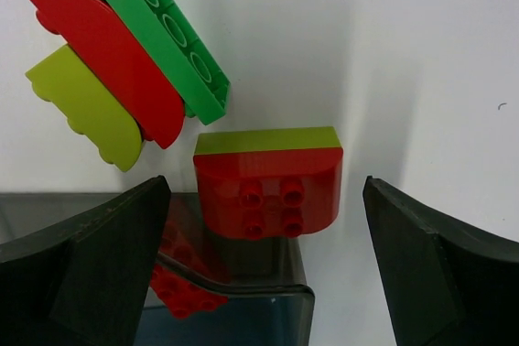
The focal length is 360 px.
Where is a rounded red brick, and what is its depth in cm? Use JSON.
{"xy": [109, 59], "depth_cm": 11.7}
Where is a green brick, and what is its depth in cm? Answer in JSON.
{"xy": [159, 27], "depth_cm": 11.4}
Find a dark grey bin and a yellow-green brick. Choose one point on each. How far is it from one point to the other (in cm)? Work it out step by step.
Dark grey bin: pixel (260, 320), depth ≈ 20.4 cm
Yellow-green brick: pixel (81, 104), depth ≈ 12.5 cm
Offset across the image ≈ 12.9 cm
Depth offset = 20.4 - 12.5 = 7.9 cm
Straight-line distance = √(offset across the image² + depth offset²) = √(12.9² + 7.9²) = 15.1 cm
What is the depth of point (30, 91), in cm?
15.4
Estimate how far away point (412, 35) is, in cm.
15.2
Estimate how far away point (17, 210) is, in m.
0.18
